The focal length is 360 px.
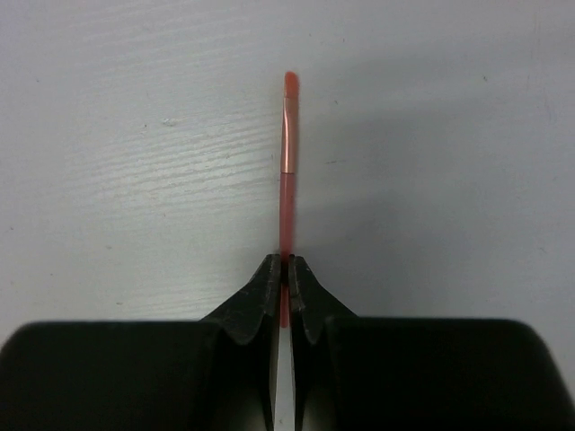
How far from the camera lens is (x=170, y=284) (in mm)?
153

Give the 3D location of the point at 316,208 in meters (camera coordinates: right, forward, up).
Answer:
(0.013, 0.147, 0.002)

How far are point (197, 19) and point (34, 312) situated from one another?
14.5cm

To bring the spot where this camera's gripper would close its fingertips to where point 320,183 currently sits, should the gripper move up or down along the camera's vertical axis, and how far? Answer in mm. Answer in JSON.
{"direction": "up", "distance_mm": 33}

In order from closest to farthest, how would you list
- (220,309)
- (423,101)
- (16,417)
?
(16,417), (220,309), (423,101)

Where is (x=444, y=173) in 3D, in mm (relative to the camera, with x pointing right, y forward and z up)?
(65, 144, 16)

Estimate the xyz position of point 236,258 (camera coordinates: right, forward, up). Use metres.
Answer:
(-0.020, 0.151, -0.019)

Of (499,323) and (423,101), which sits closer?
(499,323)

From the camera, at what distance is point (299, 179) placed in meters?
0.146

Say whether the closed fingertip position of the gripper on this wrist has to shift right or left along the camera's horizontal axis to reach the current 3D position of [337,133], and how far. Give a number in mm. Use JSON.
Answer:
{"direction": "right", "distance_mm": 21}

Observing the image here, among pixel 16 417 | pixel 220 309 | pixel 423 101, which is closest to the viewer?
pixel 16 417

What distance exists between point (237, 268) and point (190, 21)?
101mm

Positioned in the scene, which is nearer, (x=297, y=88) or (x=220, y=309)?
(x=220, y=309)

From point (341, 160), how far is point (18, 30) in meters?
0.140

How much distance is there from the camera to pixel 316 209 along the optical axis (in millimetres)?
147

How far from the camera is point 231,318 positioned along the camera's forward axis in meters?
0.081

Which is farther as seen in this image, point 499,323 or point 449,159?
point 449,159

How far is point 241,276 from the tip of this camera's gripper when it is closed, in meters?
0.020

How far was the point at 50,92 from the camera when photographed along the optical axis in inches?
5.65

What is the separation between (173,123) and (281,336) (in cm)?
10.1

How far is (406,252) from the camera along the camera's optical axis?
14.9cm

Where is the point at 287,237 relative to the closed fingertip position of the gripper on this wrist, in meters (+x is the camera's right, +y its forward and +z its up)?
(0.001, 0.000, 0.011)

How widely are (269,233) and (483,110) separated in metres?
0.100

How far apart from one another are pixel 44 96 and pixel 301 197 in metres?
0.113

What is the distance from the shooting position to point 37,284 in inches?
6.09

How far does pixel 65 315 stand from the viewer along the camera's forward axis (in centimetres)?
15.6

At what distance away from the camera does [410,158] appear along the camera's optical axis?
14.3cm
